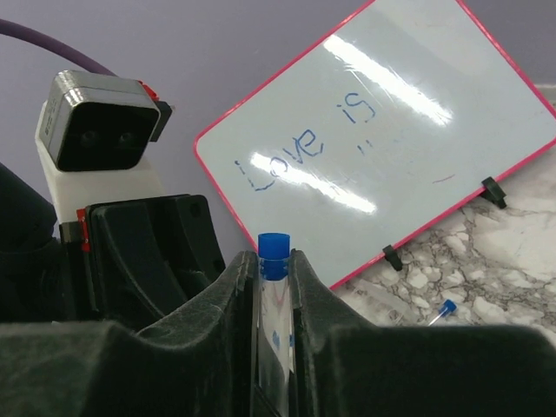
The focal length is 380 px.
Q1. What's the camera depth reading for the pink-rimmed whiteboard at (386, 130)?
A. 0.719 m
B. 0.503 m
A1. B

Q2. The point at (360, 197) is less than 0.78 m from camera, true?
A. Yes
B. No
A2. A

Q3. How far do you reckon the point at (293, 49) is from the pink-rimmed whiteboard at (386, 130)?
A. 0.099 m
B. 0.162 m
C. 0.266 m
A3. C

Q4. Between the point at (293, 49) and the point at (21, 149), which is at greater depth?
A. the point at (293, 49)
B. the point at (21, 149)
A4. A

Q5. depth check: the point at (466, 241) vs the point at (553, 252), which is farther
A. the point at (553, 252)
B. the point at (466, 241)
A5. B

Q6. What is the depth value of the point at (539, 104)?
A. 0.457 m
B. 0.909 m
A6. A

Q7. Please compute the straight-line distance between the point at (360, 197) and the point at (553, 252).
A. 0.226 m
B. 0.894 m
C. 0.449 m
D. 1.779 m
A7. A

